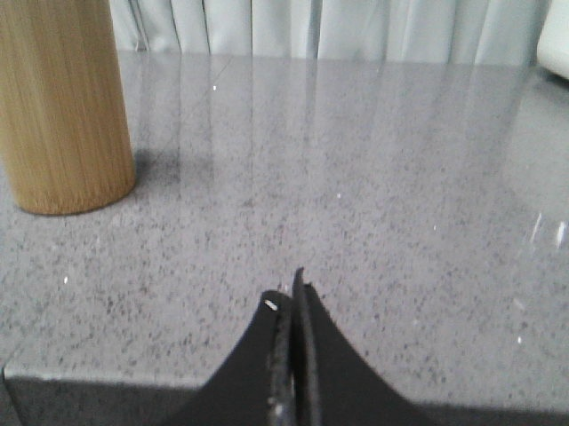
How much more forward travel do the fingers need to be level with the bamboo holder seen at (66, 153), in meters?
0.160
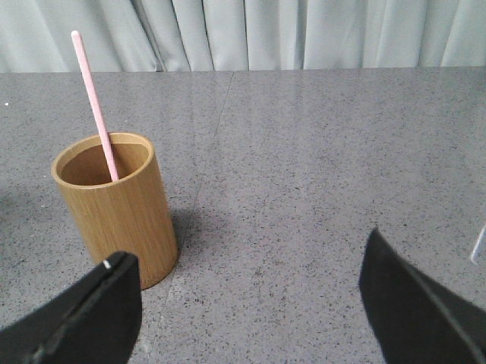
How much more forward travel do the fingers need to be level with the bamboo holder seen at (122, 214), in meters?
0.172
